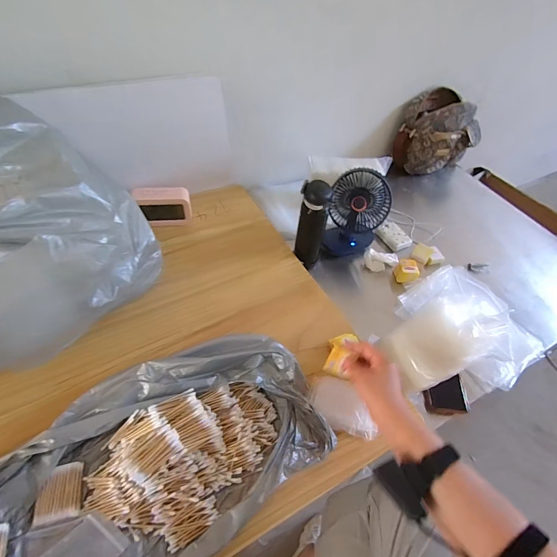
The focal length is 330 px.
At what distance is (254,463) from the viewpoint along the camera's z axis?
1.629 ft

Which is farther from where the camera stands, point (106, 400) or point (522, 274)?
point (522, 274)

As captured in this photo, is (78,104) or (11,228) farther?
(78,104)

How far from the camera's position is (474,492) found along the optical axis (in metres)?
0.350

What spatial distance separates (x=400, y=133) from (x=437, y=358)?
851 millimetres

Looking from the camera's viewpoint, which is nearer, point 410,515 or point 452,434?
point 410,515

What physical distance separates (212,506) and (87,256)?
15.51 inches

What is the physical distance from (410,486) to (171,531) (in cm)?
33.3

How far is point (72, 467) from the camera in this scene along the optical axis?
476mm

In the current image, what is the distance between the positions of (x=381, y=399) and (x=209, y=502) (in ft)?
0.961

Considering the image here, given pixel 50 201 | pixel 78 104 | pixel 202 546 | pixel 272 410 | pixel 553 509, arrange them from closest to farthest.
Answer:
1. pixel 202 546
2. pixel 50 201
3. pixel 272 410
4. pixel 78 104
5. pixel 553 509

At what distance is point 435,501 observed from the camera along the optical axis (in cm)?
35.7

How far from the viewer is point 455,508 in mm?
343

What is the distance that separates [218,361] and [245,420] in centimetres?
10.6

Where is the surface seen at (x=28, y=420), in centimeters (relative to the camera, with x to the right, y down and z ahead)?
(-47.6, 27.5, 62.1)

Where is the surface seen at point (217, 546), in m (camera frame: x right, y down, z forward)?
(-0.084, 0.374, 0.424)

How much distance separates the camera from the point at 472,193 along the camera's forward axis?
1251mm

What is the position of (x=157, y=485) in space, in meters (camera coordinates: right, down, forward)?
(-0.166, 0.288, 0.433)

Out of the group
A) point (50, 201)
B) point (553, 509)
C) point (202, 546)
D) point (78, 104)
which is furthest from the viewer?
point (553, 509)

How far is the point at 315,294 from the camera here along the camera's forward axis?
73.4cm

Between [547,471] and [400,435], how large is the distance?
1.039 metres

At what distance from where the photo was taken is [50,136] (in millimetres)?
522

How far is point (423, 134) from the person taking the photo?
1121mm
